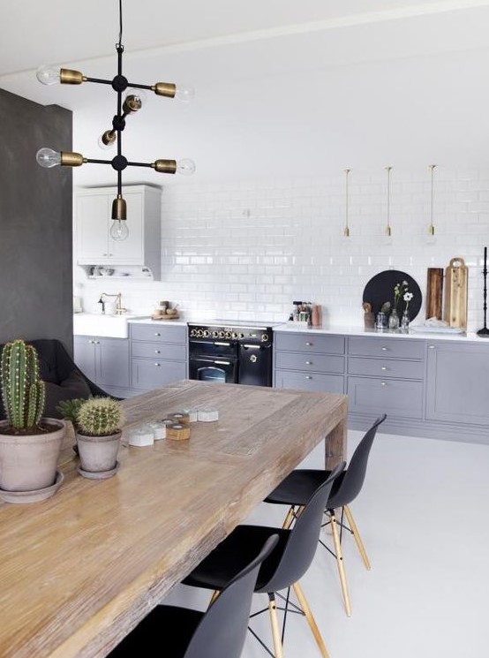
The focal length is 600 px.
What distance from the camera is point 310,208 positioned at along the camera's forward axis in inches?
271

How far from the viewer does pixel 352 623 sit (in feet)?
8.80

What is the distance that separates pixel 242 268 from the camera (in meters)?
7.27

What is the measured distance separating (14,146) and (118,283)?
3865 millimetres

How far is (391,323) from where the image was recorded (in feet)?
21.2

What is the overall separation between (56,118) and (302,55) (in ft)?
6.75

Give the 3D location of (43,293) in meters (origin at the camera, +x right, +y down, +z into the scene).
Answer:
(-1.50, -0.26, 4.53)

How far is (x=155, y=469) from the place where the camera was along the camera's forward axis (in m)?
2.18

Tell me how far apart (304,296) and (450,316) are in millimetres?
1620

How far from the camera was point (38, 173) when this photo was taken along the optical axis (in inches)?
173

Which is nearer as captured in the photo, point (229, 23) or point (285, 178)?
point (229, 23)

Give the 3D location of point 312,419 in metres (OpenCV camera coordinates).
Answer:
(0.33, 0.44, 2.97)

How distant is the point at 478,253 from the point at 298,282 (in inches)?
77.2

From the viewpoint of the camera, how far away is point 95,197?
7465 mm

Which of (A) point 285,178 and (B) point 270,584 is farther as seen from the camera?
(A) point 285,178

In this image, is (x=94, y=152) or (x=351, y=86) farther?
(x=94, y=152)

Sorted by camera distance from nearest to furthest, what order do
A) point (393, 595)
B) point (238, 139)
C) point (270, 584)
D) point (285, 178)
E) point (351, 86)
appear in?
point (270, 584), point (393, 595), point (351, 86), point (238, 139), point (285, 178)

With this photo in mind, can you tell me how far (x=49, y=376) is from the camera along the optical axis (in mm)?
4504

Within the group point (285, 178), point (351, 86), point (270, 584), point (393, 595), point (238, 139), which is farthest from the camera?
point (285, 178)

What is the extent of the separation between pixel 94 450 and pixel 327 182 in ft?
17.6

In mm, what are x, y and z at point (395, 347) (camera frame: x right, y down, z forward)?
(1477, 181, 5898)

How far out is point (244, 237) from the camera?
725 cm

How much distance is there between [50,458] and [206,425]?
42.1 inches
